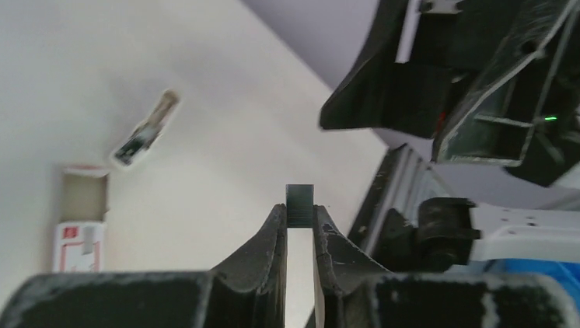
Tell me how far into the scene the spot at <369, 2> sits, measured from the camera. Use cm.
62.3 centimetres
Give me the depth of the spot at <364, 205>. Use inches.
22.0 inches
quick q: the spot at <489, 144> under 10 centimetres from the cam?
no
